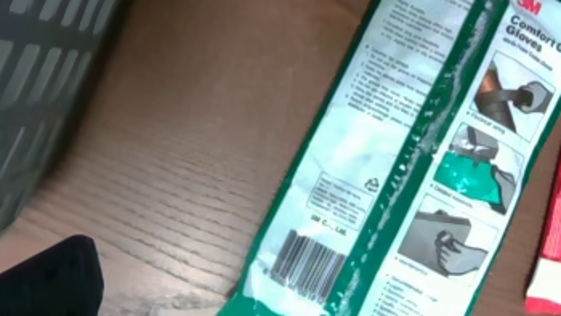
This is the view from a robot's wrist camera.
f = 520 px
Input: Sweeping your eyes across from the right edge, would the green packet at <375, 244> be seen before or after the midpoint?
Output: before
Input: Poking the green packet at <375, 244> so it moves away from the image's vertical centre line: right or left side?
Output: left
